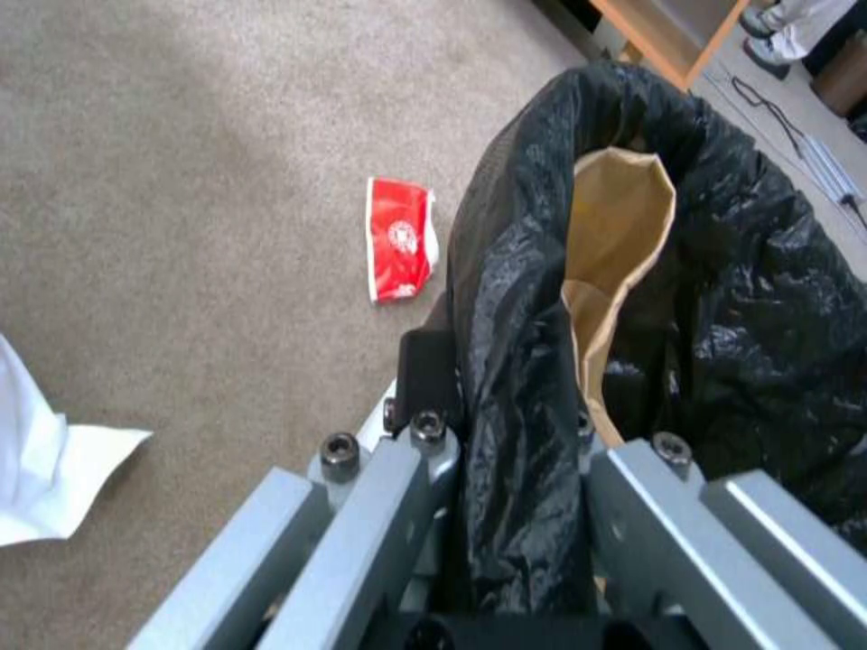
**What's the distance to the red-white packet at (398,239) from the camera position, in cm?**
61.0

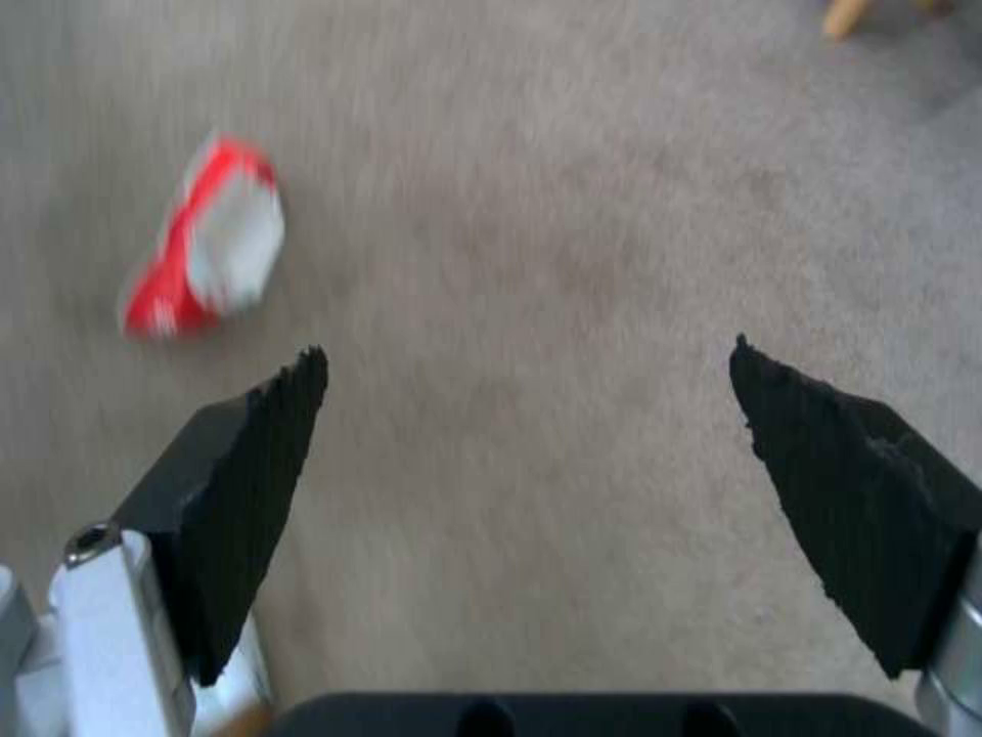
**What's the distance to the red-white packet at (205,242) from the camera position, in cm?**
42.0

